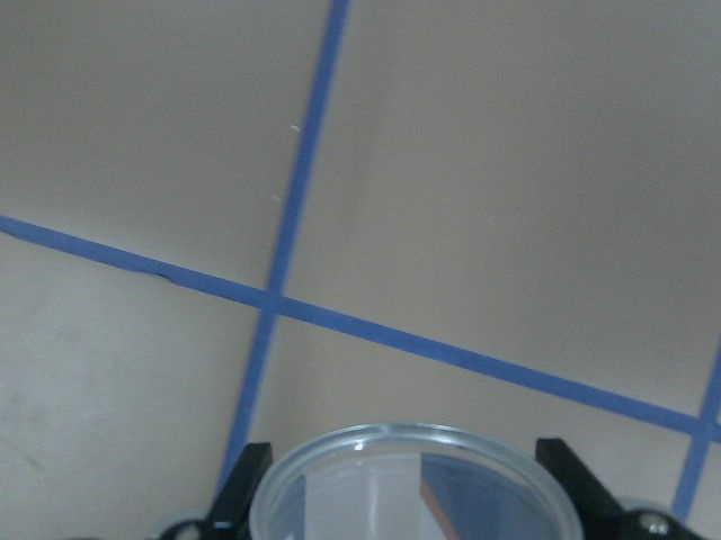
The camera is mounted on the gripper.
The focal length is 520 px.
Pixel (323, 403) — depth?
approximately 28.8 centimeters
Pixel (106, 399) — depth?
approximately 29.2 centimeters
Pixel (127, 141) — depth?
approximately 28.9 centimeters
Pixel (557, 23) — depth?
approximately 28.1 centimeters
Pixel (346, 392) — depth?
approximately 28.7 centimeters
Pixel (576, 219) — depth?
approximately 28.3 centimeters
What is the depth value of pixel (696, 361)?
approximately 28.2 centimeters
